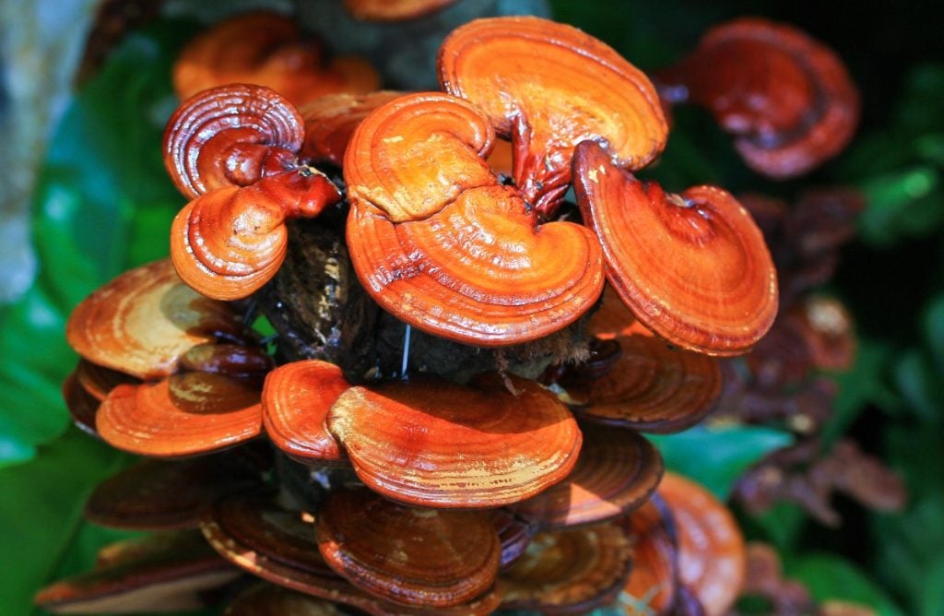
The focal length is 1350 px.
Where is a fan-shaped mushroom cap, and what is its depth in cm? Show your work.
Location: (456, 441)
Edges: (331, 432), (579, 447)
Apparent span = sqrt((579 - 331)^2 + (447 - 432)^2) = 248 px
Actual span ≈ 10.3 cm
Distance from the camera = focal length * actual span / apparent span = 1350 * 10.3 / 248 = 56.1 cm
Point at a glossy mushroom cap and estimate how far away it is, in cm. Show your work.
Location: (458, 231)
Edges: (358, 126), (554, 331)
Apparent span = sqrt((554 - 358)^2 + (331 - 126)^2) = 284 px
Actual span ≈ 11.4 cm
Distance from the camera = focal length * actual span / apparent span = 1350 * 11.4 / 284 = 54.2 cm
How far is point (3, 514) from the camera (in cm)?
84.3
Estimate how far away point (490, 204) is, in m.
0.558
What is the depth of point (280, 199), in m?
0.562
